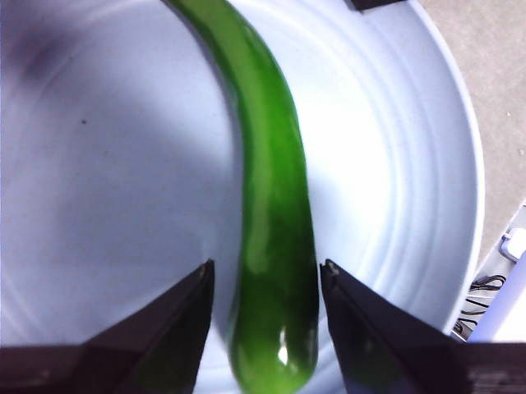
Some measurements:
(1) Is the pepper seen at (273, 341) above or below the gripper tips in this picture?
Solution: below
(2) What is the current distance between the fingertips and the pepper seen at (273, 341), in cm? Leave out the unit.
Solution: 2.9
